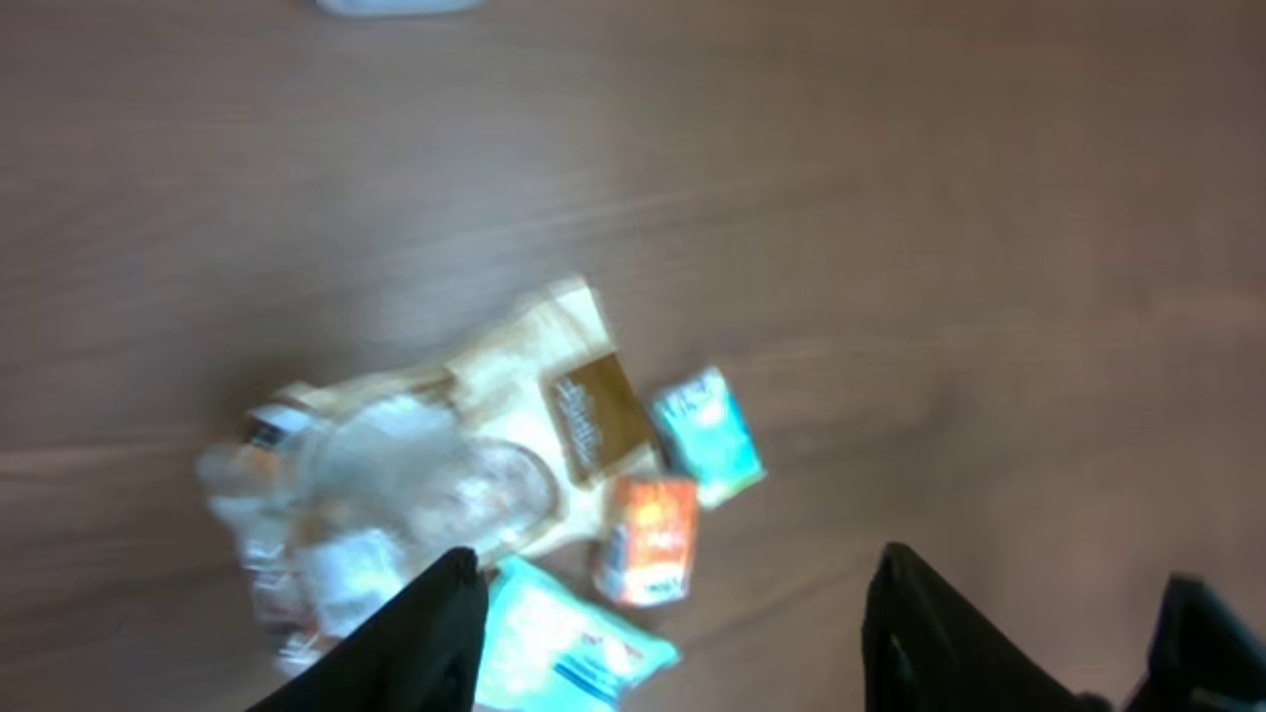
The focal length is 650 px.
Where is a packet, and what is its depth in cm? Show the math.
Pixel: (697, 414)
Edge pixels: (678, 383), (736, 494)
Span in the image = sqrt((736 - 678)^2 + (494 - 383)^2) = 125 px
Real span ≈ 7.9 cm
Depth = focal length * real span / span in the image = 650 * 7.9 / 125 = 41.1 cm
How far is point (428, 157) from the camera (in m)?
0.359
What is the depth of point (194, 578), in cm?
32.0
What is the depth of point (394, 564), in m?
0.325
